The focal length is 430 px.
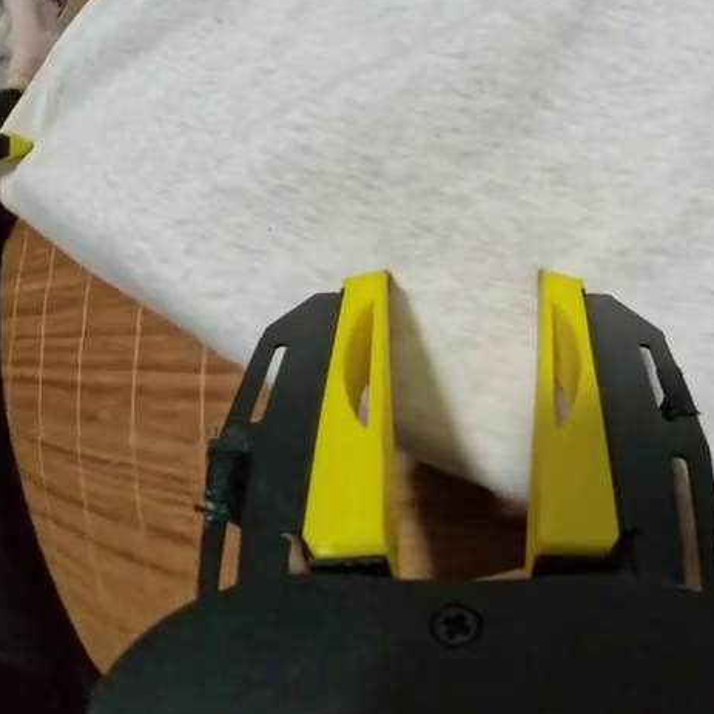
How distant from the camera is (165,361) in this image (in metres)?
0.335

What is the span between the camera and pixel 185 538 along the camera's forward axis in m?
0.322

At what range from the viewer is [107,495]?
1.198 ft

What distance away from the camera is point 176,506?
0.325 m

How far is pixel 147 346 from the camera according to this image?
0.345 meters
